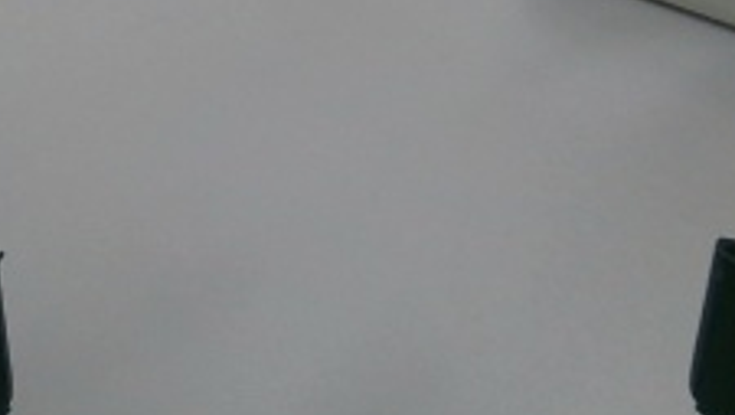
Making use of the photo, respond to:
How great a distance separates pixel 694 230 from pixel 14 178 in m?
0.232

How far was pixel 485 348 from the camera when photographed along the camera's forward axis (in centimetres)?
20.3

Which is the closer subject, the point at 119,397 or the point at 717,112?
the point at 119,397

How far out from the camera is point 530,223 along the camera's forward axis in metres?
0.247

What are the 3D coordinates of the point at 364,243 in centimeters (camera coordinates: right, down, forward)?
(-0.2, 1.2, 22.9)

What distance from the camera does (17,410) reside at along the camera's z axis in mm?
165

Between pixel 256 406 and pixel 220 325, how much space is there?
0.094ft

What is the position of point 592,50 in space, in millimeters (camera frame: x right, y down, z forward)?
(104, -74, 351)

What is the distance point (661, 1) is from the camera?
0.397 m

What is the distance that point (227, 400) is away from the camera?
0.177 m

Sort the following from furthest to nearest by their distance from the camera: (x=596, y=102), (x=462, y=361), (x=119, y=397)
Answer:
1. (x=596, y=102)
2. (x=462, y=361)
3. (x=119, y=397)

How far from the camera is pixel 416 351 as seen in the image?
19.8 cm

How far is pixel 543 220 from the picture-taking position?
0.249m

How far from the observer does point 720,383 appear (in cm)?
9.4

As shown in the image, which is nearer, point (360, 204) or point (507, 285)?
point (507, 285)

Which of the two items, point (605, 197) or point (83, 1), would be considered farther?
point (83, 1)

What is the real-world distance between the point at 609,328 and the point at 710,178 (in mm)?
99

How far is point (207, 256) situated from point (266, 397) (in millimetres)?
54

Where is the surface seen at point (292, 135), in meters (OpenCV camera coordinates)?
(-0.029, -0.027, 0.268)

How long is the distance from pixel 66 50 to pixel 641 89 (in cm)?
25.2

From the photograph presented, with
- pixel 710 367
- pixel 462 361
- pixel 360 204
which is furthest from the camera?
pixel 360 204

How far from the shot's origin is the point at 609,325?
0.709 feet

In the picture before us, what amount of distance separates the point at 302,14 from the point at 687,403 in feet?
0.784
